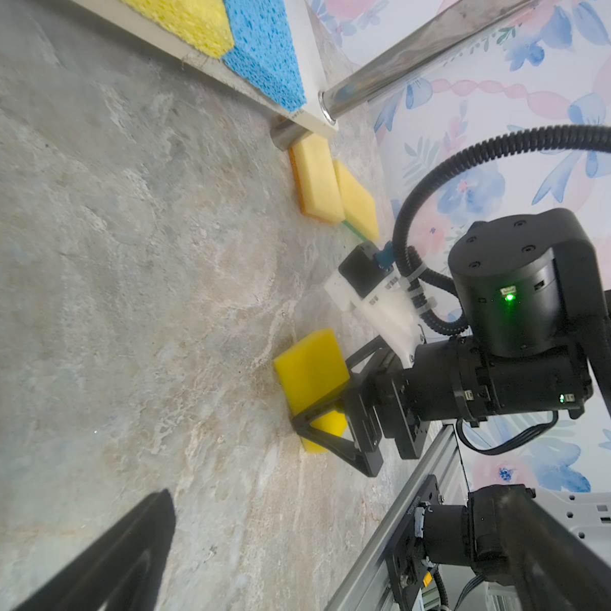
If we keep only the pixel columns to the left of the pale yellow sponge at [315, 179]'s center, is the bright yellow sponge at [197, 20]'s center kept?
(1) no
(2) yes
2
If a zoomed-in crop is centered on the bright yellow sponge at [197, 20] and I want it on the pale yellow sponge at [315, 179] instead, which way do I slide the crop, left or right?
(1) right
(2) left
1
